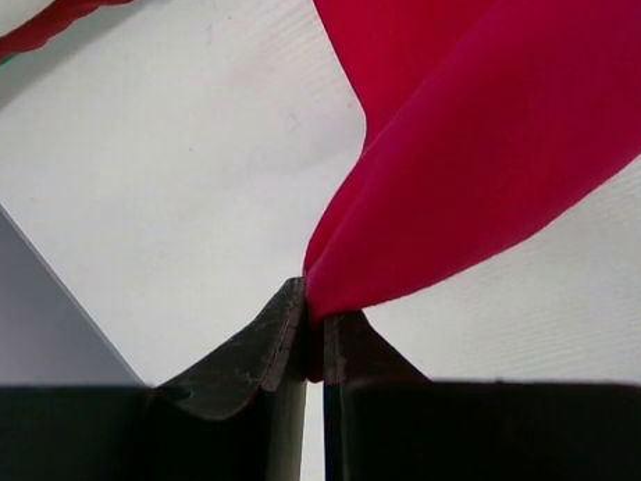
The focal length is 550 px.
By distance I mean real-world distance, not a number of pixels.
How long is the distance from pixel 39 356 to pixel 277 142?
24.5 centimetres

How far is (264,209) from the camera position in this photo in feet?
0.887

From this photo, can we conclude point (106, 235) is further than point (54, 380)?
No

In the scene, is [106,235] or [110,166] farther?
[106,235]

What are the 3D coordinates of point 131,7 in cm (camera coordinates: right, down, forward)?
(-8.5, -10.5, 24.4)

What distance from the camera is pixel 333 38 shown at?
21.5 cm

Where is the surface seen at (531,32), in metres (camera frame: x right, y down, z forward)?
(0.056, -0.055, 0.140)

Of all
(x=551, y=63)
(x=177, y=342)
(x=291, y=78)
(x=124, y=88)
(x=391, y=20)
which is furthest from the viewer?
(x=177, y=342)

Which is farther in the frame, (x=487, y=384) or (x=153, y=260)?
(x=153, y=260)

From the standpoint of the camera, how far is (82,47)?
263 millimetres

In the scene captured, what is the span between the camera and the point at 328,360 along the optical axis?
0.293 feet

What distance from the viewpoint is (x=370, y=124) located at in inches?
8.98

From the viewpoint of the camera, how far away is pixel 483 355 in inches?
10.49

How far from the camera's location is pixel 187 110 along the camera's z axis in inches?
10.22

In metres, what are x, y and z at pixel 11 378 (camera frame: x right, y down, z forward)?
(-0.201, 0.090, 0.360)

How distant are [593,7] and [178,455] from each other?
0.151 metres

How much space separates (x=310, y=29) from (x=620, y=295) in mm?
173

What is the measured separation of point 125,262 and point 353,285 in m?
0.221

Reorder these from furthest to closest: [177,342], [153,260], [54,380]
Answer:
1. [54,380]
2. [177,342]
3. [153,260]

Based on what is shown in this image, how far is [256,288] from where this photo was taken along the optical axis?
29.6 centimetres

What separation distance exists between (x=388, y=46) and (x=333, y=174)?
6.5 centimetres

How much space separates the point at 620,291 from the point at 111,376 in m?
0.318

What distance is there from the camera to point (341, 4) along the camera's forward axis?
0.205m
